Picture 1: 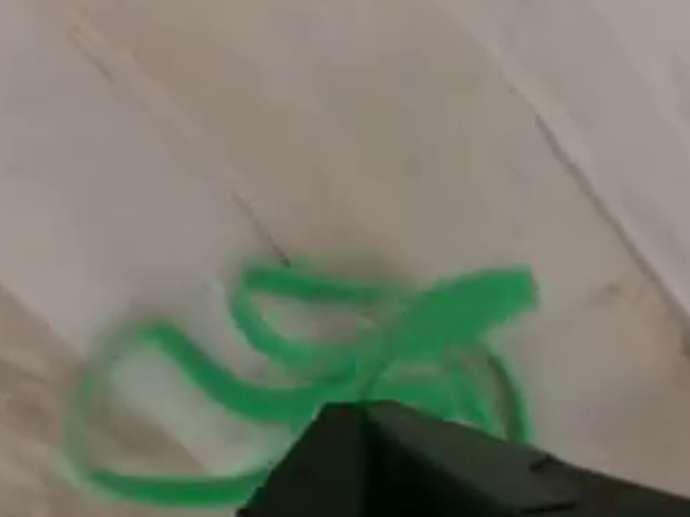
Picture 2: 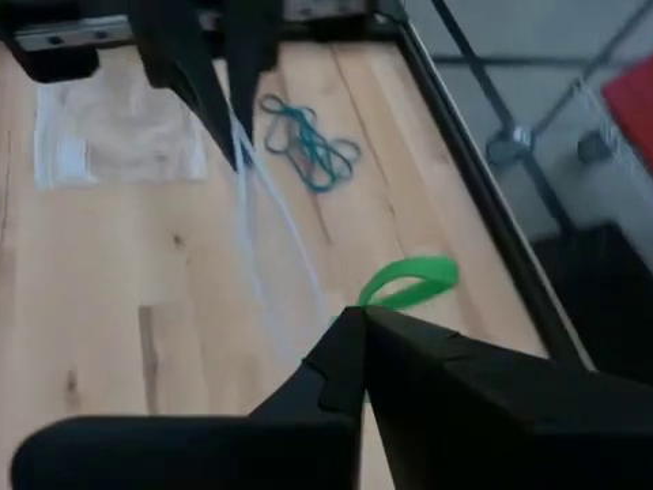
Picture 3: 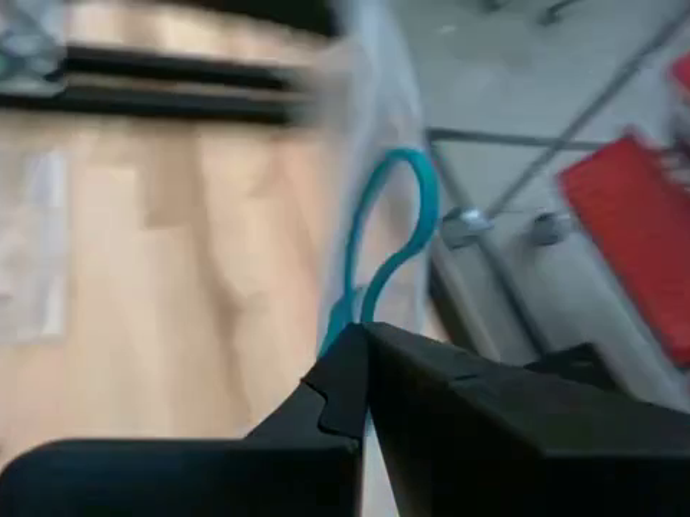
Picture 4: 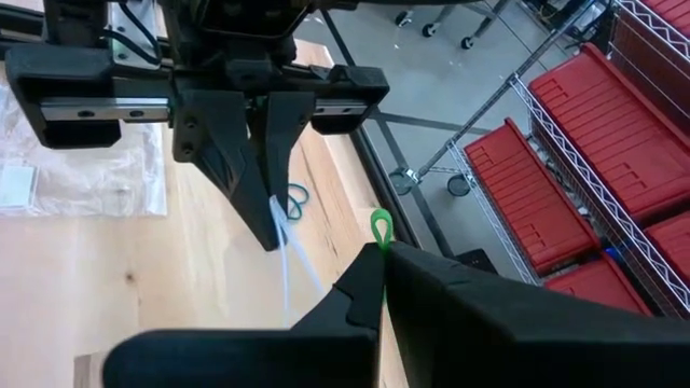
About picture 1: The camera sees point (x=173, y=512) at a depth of 6.6 inches.
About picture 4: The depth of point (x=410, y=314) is 3.0 inches.
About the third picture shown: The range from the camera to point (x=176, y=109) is 16.5 inches.
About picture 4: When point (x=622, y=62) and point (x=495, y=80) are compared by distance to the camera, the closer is point (x=622, y=62).
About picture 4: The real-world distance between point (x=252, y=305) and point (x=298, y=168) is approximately 8.0 inches.
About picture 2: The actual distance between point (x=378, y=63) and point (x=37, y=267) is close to 18.1 inches.
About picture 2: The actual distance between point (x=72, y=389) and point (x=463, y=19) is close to 87.9 inches.
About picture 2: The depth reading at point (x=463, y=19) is 80.7 inches.
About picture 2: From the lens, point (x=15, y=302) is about 13.3 inches away.
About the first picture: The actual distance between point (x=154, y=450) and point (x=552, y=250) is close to 3.2 inches.
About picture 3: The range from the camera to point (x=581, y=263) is 69.3 inches.
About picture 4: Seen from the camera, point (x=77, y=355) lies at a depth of 10.4 inches.
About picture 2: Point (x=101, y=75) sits 18.5 inches from the camera.
